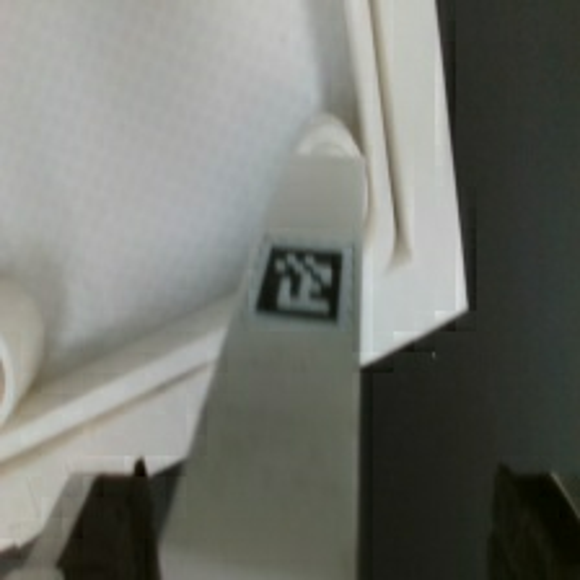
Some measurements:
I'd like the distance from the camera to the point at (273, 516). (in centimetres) 6.6 centimetres
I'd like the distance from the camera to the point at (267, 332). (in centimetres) 9.3 centimetres
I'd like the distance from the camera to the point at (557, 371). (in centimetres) 21.6 centimetres
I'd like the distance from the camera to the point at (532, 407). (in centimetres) 21.9 centimetres
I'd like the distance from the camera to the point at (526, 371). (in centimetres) 21.6 centimetres
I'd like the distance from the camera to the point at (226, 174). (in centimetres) 19.3 centimetres
